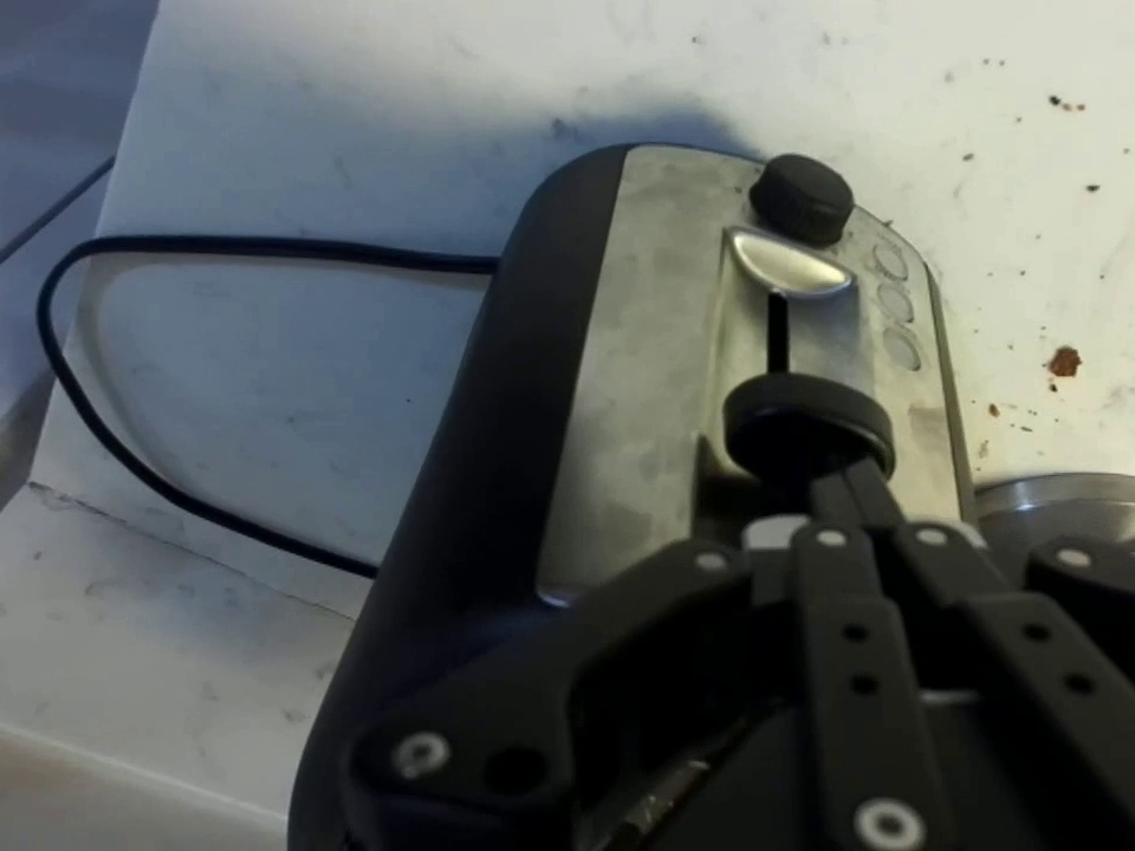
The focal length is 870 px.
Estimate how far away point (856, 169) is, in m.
0.279
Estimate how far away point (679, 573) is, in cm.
11.7
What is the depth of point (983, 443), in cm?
35.6
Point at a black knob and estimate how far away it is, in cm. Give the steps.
Position in the image: (803, 199)
Endpoints: (758, 181), (848, 218)
Size in the image = √((848 − 758)² + (218 − 181)²) = 97 px
Physical size ≈ 2.7 cm
Depth = focal length × physical size ÷ size in the image = 870 × 2.7 ÷ 97 = 24.2 cm
